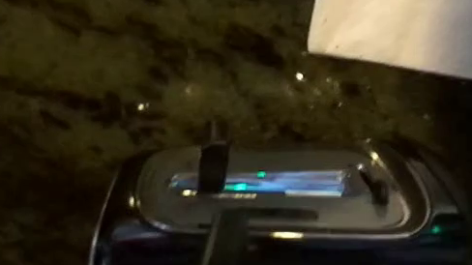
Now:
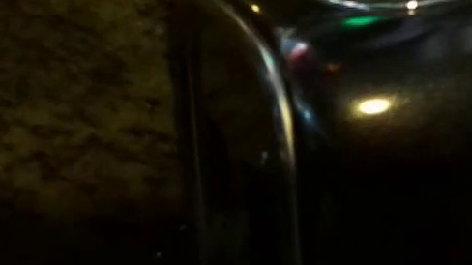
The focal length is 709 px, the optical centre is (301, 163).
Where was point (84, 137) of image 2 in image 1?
[54, 239]
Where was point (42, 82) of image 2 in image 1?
[32, 199]
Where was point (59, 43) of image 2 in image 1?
[48, 177]
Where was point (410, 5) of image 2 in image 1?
[186, 231]
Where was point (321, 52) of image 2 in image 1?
[118, 249]
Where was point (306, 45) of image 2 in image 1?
[113, 242]
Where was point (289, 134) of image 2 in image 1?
out of view
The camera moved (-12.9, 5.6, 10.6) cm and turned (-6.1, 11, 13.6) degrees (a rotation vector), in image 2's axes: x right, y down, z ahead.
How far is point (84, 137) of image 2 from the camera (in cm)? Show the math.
Match in image 1: (54, 239)
Lens distortion: small
Corrected for the turn = (54, 239) rotated by (6.1, -11, -13.6) degrees = (-88, 244)
Disparity in x = -88 - 84 = -172 px
Pixels from centre = -88 - 301 = -389 px
Depth = (focal length * move right - pixels from centre * move ahead) / disparity = (709 * (-12.9) - (-389) * 10.6) / (-172) = (-9146.1 - (-4123.4)) / (-172) = -5022.7 / (-172) = 29.2 cm
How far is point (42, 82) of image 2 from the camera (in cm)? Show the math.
Match in image 1: (32, 199)
Lens distortion: small
Corrected for the turn = (32, 199) rotated by (6.1, -11, -13.6) degrees = (-126, 209)
Disparity in x = -126 - 42 = -168 px
Pixels from centre = -126 - 301 = -427 px
Depth = (focal length * move right - pixels from centre * move ahead) / disparity = (709 * (-12.9) - (-427) * 10.6) / (-168) = (-9146.1 - (-4526.2)) / (-168) = -4619.9 / (-168) = 27.5 cm
